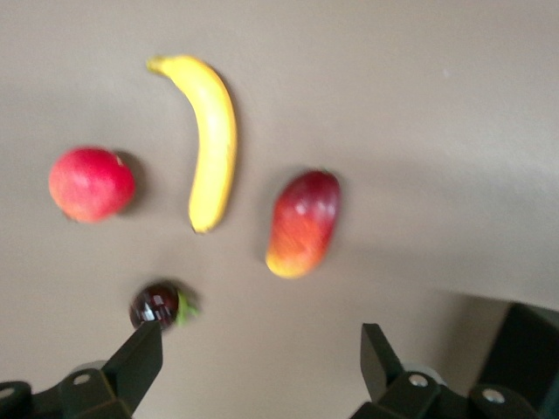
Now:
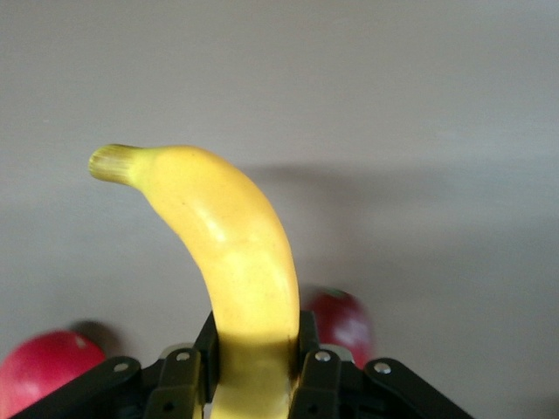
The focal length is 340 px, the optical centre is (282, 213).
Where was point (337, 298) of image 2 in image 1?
[325, 175]
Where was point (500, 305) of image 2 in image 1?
[441, 219]
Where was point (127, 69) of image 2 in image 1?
out of view
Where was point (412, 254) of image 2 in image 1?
[390, 163]
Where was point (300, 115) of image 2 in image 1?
[338, 25]
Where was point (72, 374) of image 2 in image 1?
[112, 180]
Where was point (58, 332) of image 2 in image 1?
[103, 149]
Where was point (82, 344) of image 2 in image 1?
[120, 162]
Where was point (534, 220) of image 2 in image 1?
[489, 161]
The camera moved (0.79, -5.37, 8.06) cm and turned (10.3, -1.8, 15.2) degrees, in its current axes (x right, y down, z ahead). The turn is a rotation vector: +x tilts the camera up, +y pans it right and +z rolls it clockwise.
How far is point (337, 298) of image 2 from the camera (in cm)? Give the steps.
In image 1: (325, 175)
Lens distortion: small
With the camera's turn undone = (325, 175) rotated by (-10.3, 1.8, -15.2) degrees = (332, 224)
Shift in y = 224 − 298 = -74 px
Pixels from centre = 224 − 213 = 11 px
Depth = (focal length × move down − pixels from centre × move ahead) ÷ shift = (340 × (-5.37) − 11 × 8.06) ÷ (-74) = (-1825.8 − 88.66) ÷ (-74) = -1914.46 ÷ (-74) = 25.9 cm
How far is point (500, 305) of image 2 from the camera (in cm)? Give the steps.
In image 1: (441, 219)
Lens distortion: small
With the camera's turn undone = (441, 219) rotated by (-10.3, 1.8, -15.2) degrees = (460, 236)
Shift in y = 236 − 305 = -69 px
Pixels from centre = 236 − 213 = 23 px
Depth = (focal length × move down − pixels from centre × move ahead) ÷ shift = (340 × (-5.37) − 23 × 8.06) ÷ (-69) = (-1825.8 − 185.38) ÷ (-69) = -2011.18 ÷ (-69) = 29.1 cm
